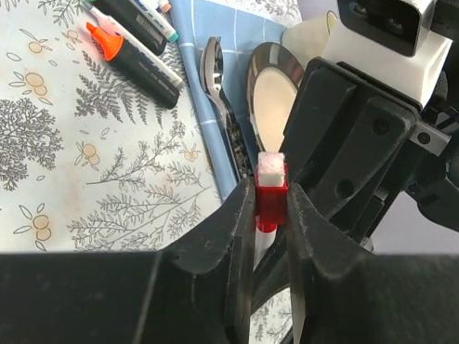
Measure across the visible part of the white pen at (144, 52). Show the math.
Actual size ≈ 10.9 cm
Edges: (83, 4), (184, 84)
Apparent size = √((184 − 83)² + (84 − 4)²) = 129 px
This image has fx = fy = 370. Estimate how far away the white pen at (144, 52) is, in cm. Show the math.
Distance from the camera = focal length × actual size ÷ apparent size = 370 × 10.9 ÷ 129 = 31.3 cm
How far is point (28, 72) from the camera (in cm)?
24.2
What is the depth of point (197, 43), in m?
0.392
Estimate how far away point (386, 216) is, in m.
0.765
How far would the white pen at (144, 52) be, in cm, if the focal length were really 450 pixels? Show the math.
Distance from the camera = focal length × actual size ÷ apparent size = 450 × 10.9 ÷ 129 = 38.0 cm
